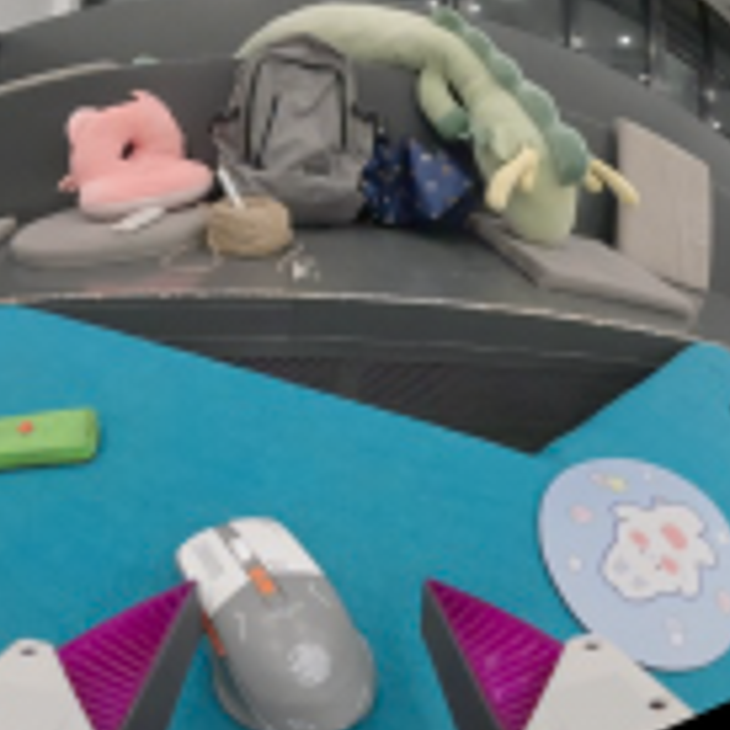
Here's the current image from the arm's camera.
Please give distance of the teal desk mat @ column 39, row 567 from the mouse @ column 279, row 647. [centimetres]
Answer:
16.9 centimeters
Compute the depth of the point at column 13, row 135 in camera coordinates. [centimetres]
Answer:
81.8 centimeters
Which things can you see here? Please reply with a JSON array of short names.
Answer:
["computer mouse", "round cartoon mat", "green object", "backpack", "pink neck pillow", "green plush dragon", "dark blue patterned fabric item", "seat cushions", "tan container", "gripper fingers"]
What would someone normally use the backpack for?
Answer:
A backpack is normally used to carry belongings on your back.
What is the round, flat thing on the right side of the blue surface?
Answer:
It is a light blue round mat or coaster with a white cartoon character on it.
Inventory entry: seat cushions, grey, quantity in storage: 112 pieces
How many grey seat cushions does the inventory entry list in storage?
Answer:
The entry lists 112 pieces in storage.
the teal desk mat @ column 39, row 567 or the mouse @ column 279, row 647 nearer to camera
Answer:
The mouse
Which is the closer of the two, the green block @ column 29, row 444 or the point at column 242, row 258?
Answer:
The green block @ column 29, row 444
